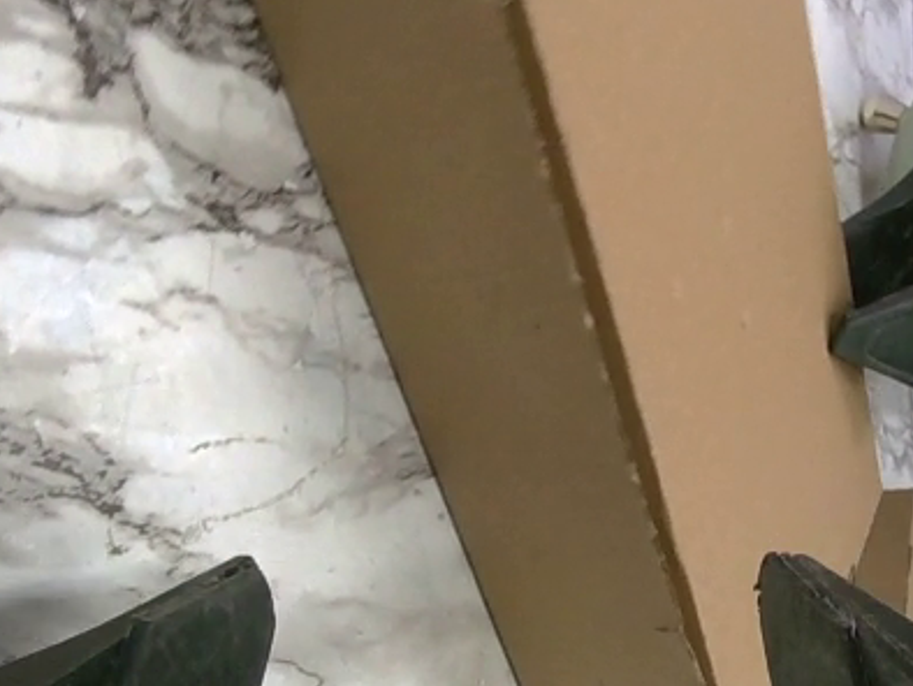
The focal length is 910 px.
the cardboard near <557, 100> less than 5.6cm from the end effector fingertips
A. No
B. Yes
A. No
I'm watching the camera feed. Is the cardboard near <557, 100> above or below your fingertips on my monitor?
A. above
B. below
A. above
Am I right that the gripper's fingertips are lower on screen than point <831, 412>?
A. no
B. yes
B. yes
